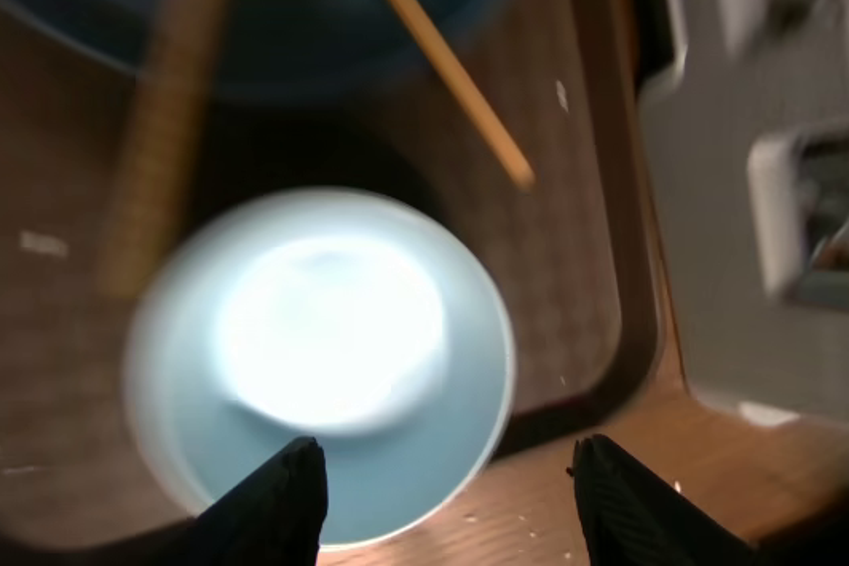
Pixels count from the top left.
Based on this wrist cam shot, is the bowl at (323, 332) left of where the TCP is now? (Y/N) Y
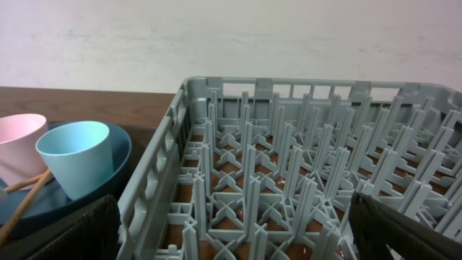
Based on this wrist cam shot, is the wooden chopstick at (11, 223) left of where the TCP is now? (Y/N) Y
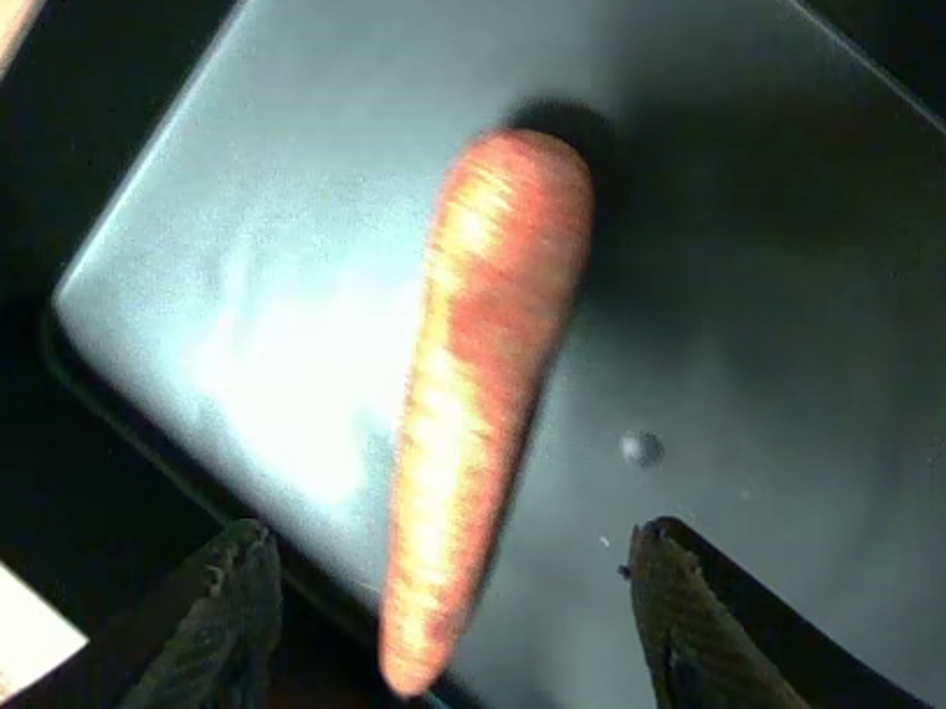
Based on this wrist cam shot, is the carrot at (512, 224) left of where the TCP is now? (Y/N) N
